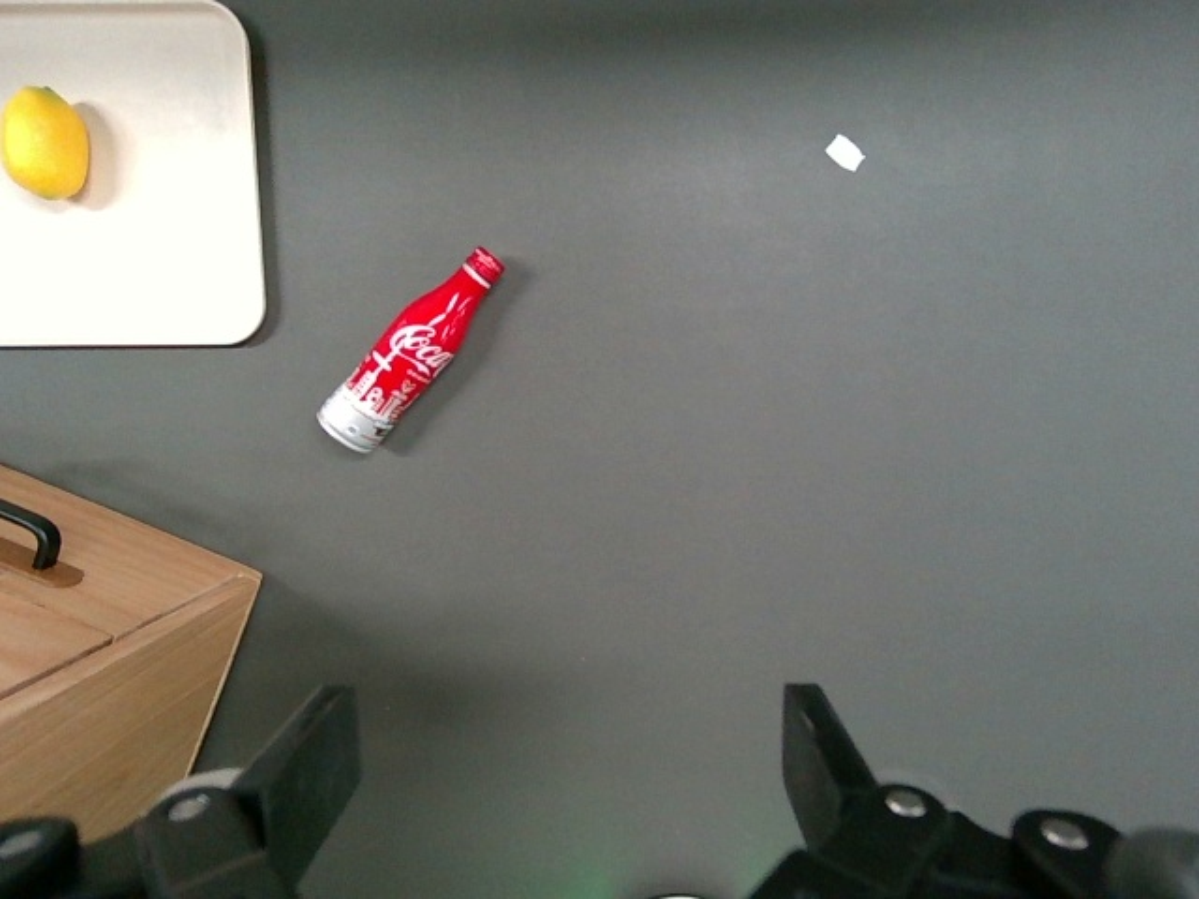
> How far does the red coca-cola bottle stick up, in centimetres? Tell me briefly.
It's 5.3 centimetres tall.
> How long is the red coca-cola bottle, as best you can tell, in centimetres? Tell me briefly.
18.8 centimetres or so.
